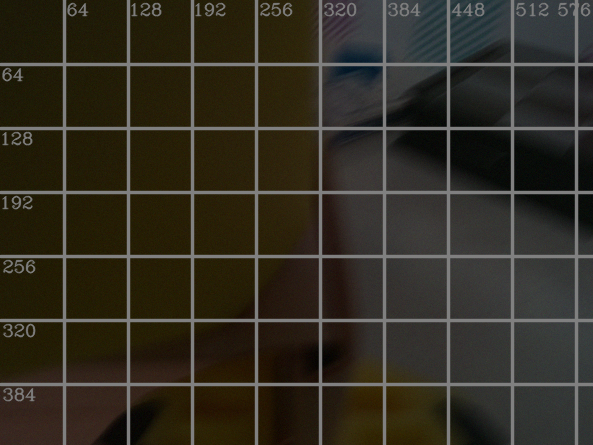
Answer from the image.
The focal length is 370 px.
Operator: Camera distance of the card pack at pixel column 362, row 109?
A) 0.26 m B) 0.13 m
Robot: A)
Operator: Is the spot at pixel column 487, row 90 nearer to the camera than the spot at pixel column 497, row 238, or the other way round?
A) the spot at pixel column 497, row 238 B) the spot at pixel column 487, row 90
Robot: A)
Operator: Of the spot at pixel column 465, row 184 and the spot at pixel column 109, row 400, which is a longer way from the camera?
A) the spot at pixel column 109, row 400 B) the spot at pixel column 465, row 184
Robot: B)
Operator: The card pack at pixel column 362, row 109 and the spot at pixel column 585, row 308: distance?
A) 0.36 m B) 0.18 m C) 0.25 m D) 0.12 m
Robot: B)
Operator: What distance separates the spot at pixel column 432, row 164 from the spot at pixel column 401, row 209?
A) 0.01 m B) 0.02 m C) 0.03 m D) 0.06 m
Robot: D)
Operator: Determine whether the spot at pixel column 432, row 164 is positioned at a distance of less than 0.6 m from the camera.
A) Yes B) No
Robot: A)
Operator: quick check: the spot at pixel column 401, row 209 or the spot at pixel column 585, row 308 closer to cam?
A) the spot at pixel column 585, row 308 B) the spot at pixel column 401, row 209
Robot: A)
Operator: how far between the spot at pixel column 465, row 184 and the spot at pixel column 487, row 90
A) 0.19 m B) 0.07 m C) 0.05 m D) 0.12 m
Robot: B)
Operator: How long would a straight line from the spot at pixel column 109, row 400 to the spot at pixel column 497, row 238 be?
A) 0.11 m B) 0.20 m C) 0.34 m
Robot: B)
